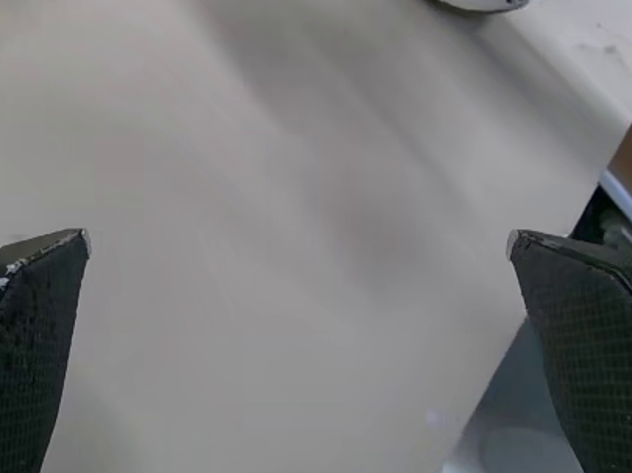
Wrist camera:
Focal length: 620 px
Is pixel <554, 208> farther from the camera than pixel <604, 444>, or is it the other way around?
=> pixel <554, 208>
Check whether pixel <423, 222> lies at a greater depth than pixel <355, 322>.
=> yes
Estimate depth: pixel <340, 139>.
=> 0.234 m
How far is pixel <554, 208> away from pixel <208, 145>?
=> 0.184 m
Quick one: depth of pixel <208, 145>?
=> 0.194 m
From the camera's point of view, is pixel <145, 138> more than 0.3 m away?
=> no
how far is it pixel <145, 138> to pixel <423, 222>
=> 0.112 m
